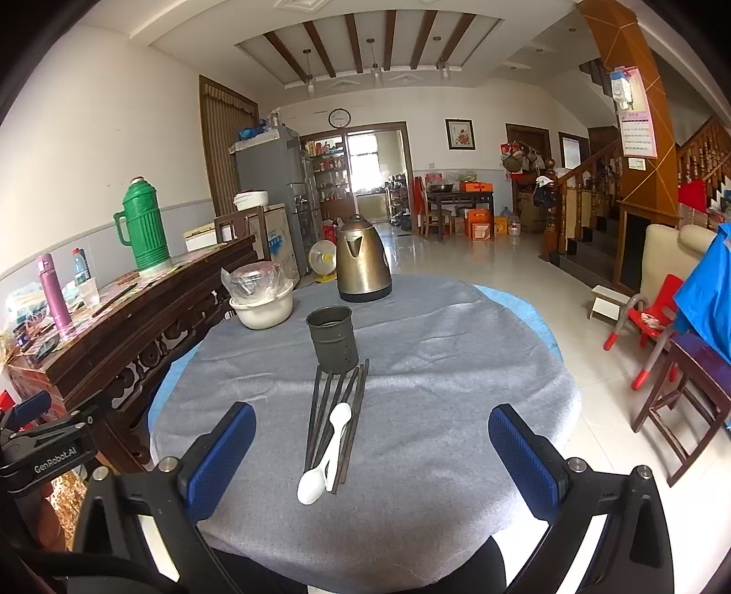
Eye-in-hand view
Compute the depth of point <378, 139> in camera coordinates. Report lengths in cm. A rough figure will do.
408

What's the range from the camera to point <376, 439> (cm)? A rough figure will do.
35

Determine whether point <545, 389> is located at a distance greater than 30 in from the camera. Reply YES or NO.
NO

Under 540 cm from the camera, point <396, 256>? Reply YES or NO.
YES

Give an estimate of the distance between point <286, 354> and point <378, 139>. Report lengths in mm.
4768

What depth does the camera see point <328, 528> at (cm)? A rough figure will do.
24

